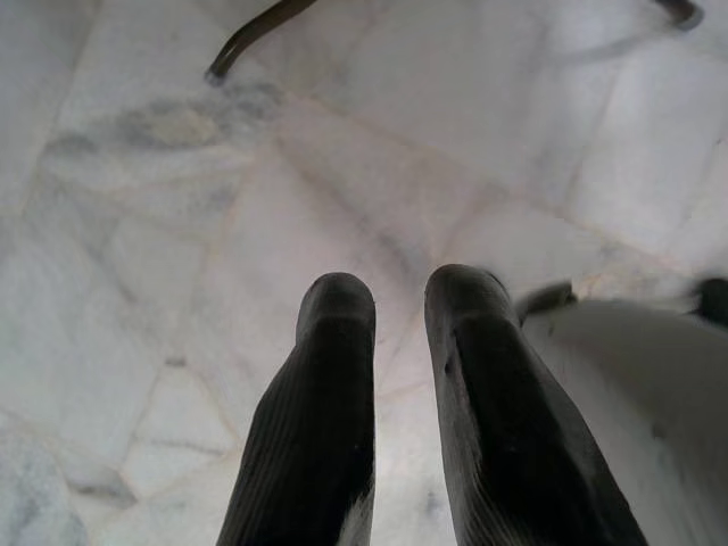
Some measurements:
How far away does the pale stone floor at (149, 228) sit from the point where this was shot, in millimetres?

680 millimetres

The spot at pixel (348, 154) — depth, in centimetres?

63.3 centimetres

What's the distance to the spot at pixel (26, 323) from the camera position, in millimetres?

718 millimetres

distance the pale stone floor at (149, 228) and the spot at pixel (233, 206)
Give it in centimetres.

13.5 centimetres

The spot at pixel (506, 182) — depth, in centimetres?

60.8 centimetres

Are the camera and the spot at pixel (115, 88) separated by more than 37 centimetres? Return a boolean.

true

